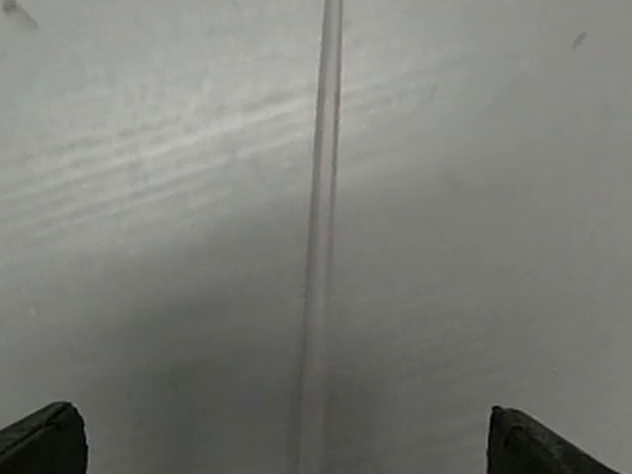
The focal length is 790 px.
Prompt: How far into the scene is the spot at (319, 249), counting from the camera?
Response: 22.4 cm.

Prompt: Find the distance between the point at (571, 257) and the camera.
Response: 23.1 cm.

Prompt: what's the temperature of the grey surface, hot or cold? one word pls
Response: Unknown

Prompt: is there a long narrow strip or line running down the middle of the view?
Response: Yes, a long narrow line runs from the top to the bottom near the middle.

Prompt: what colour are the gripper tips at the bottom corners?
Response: The gripper tips are black.

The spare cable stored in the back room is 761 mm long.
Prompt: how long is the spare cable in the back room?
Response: The spare cable is 761 mm long.

